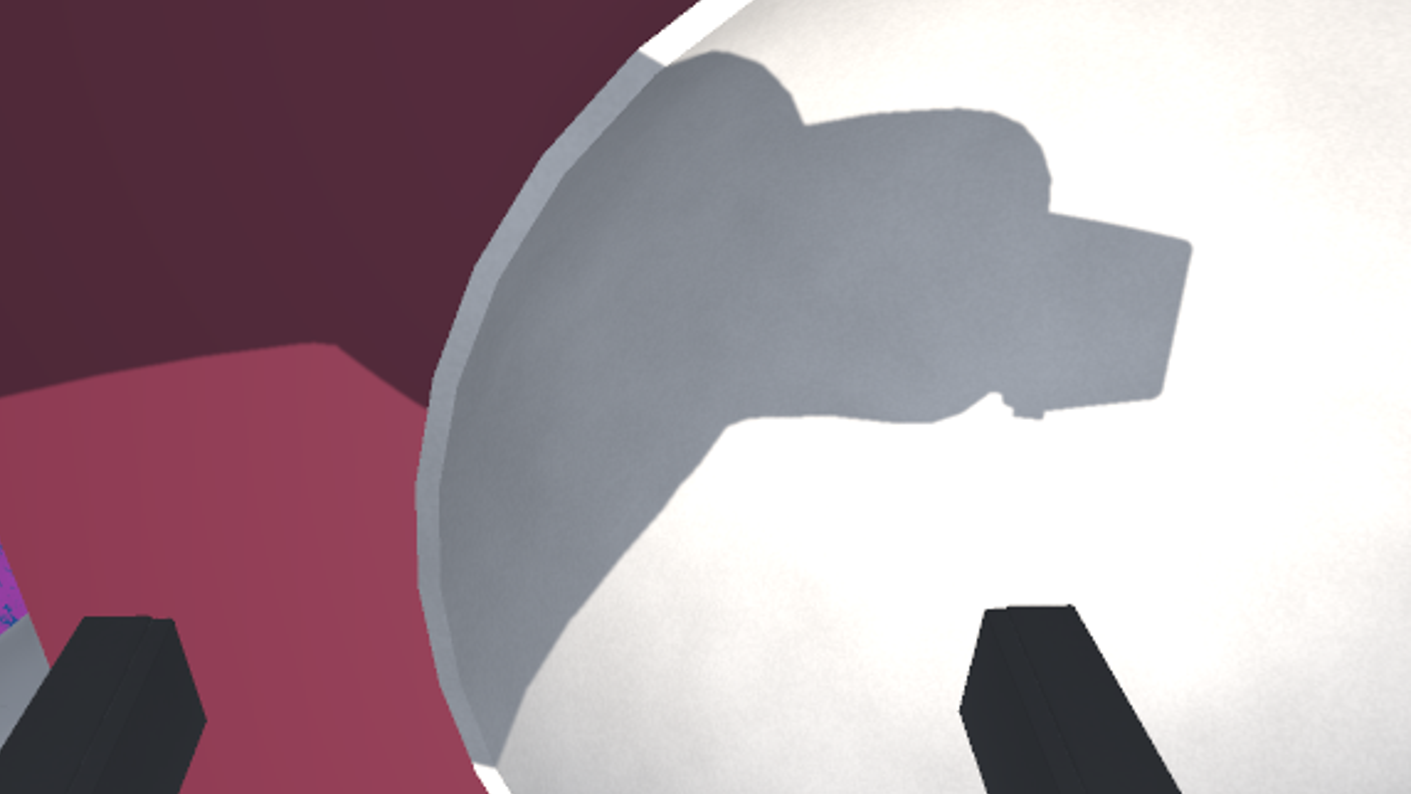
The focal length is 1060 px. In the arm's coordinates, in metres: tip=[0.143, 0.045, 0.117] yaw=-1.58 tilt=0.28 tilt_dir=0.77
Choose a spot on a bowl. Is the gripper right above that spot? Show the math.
Bowl: at (960, 398)
Spot straight below the gripper: (656, 459)
Offset right in the picture ≈ 0.049 m
Offset up in the picture ≈ 0.008 m
Picture right, in the arm's axes = (cos(yaw), sin(yaw)) = (cos(-1.58), sin(-1.58)) = (-0.009, -1.000)
Picture up, in the arm's axes = (-sin(yaw), cos(yaw)) = (1.000, -0.009)
Move = offset right · picture right + offset up · picture up = 0.049 · (-0.009, -1.000) + 0.008 · (1.000, -0.009) = (0.008, -0.049) m
New position = tip + move = (0.143, 0.045) + (0.008, -0.049) = (0.151, -0.004) m
Length of the move = √(0.008² + (-0.049)²) = 0.050 m
Lined up (within 0.02 m)? 0.050 ≥ 0.02, so no
